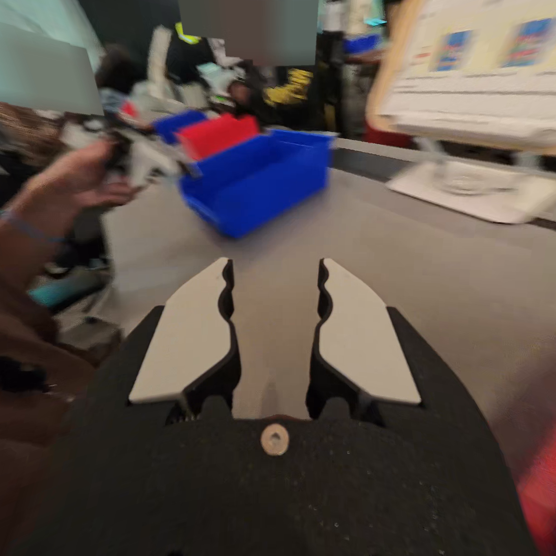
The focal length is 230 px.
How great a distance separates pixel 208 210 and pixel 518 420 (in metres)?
0.499

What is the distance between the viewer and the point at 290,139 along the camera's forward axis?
57.6 cm

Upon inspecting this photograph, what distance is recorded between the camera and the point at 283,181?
0.456 m

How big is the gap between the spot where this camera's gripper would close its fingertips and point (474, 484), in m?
0.116

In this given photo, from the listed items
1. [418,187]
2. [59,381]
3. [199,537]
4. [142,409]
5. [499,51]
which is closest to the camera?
[199,537]

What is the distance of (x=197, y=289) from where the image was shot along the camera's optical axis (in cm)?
9.9

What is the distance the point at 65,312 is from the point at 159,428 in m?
2.025

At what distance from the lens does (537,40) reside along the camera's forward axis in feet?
0.878

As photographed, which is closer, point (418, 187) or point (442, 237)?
point (442, 237)

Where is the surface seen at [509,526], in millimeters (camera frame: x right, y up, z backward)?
(42, -44, -42)

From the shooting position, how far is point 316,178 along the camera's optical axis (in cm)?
51.1

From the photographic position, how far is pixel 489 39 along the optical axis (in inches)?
11.76

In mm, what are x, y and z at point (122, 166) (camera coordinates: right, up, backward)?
(-223, 161, -336)

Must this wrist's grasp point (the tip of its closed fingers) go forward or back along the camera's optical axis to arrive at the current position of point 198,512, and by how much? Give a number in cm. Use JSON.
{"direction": "back", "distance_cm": 10.3}

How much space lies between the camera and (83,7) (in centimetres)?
242.9

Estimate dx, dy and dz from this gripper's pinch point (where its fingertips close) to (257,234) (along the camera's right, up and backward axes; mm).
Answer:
(-39, 76, -321)

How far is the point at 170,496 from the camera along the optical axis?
41 millimetres

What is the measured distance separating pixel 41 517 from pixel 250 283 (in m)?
0.331

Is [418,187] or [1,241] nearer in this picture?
[1,241]

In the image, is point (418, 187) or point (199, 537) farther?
point (418, 187)

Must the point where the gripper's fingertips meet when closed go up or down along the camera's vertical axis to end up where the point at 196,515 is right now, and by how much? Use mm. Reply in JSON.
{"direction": "down", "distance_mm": 50}

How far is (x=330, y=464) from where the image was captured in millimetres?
46

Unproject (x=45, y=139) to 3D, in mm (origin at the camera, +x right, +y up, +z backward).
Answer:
(-1606, 956, -1610)

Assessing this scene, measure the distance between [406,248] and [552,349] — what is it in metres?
0.190

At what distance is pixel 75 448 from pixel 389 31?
10.704 ft

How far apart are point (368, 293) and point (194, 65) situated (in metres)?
4.214

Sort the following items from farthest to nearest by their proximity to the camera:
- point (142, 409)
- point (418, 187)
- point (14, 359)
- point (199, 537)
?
point (418, 187) > point (14, 359) > point (142, 409) > point (199, 537)
